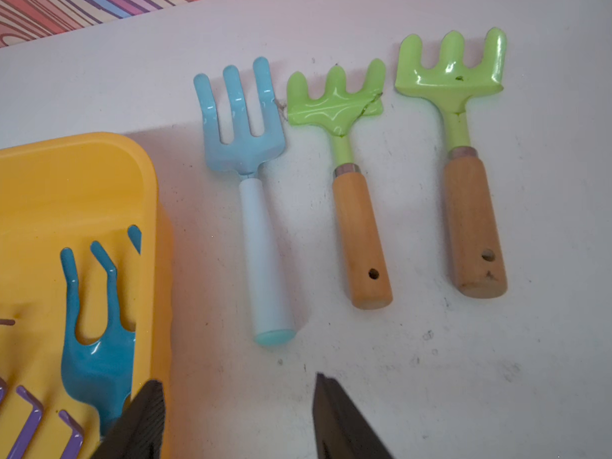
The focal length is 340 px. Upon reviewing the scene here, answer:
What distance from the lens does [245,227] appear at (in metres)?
0.223

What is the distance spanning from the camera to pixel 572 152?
26.4cm

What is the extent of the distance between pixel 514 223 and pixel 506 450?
0.120m

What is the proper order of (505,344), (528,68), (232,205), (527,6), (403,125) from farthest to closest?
(527,6)
(528,68)
(403,125)
(232,205)
(505,344)

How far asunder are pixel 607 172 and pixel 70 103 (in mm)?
446

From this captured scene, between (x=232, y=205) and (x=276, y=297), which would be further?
(x=232, y=205)

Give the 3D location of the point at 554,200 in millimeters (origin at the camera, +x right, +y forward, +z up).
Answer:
(155, 247, 19)

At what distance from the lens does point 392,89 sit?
0.293 metres

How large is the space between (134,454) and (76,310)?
7.27 inches

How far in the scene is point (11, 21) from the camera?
13.83 inches

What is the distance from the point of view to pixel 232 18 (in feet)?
1.155

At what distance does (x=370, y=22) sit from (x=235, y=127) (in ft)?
0.588

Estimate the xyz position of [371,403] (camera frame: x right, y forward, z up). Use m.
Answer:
(0.033, 0.196, -0.086)

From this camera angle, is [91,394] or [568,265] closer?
[91,394]

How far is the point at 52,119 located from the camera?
0.965ft

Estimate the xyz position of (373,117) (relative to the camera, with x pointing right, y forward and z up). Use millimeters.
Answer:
(51, 280, 85)

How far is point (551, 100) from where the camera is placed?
28.6cm

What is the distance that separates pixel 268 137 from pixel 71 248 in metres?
0.171

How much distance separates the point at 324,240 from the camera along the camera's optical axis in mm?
234

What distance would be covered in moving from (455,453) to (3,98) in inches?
18.99

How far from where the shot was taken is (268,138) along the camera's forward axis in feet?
0.854

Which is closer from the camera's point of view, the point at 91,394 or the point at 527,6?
the point at 91,394

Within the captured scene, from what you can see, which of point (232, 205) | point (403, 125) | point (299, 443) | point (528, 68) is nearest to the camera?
point (299, 443)
